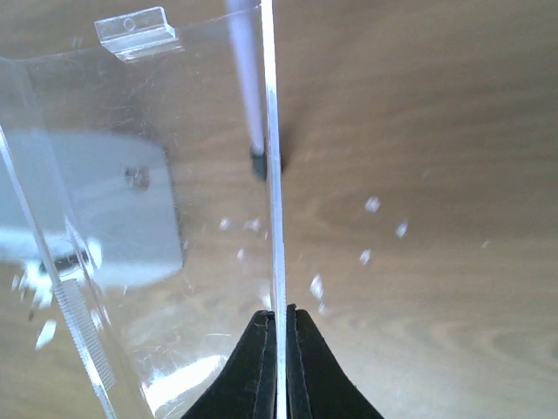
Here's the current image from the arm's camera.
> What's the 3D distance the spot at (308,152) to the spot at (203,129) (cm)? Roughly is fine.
Somewhere around 9 cm.
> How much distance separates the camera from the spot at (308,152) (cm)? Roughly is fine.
Estimated at 22 cm.
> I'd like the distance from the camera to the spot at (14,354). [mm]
It's roughly 348 mm from the lens.
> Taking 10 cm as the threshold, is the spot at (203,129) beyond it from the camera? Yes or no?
Yes.
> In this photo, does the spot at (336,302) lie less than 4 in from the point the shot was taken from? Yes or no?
No.
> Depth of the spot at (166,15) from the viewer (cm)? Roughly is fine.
Roughly 28 cm from the viewpoint.
